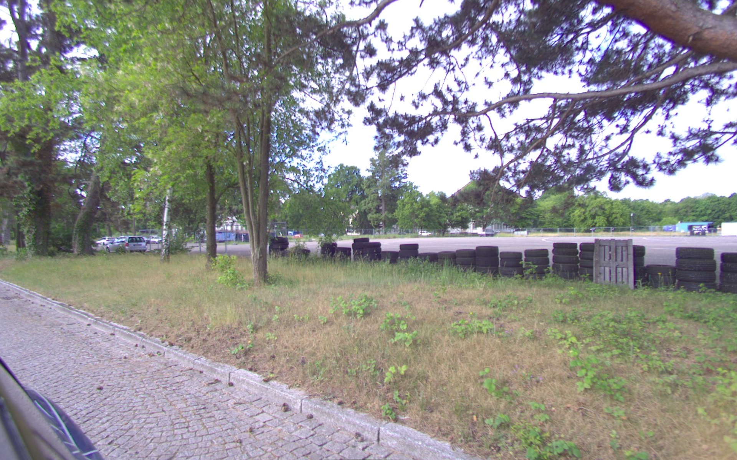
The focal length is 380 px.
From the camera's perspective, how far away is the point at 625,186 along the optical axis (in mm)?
8320

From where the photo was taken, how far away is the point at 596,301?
21.0 ft

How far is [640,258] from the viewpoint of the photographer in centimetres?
887

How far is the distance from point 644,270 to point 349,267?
7.25 metres

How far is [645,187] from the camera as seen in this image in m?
8.98

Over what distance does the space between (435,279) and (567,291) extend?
318cm

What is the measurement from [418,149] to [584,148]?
11.6 ft

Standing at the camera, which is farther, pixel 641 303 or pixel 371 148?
pixel 371 148

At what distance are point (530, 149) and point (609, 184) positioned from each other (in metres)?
3.44

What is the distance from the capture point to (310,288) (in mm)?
7990

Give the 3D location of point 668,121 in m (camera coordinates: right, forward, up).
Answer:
(7.13, 8.94, 2.44)

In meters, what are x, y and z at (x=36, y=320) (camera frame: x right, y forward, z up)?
(-6.31, 7.40, -1.72)

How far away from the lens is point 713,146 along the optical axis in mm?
7198

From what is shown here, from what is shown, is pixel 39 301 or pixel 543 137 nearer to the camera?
pixel 543 137

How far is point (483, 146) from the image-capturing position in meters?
8.93

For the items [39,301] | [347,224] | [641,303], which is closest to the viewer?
[641,303]

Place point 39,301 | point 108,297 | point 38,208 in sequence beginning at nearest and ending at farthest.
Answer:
point 108,297 < point 39,301 < point 38,208

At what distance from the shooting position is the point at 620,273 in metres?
8.79

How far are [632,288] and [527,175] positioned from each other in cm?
322

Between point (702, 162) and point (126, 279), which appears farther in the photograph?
point (126, 279)

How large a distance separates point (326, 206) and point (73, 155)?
2729cm

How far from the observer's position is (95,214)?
74.0ft

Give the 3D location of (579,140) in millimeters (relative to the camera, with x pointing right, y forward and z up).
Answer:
(4320, 7646, 1725)
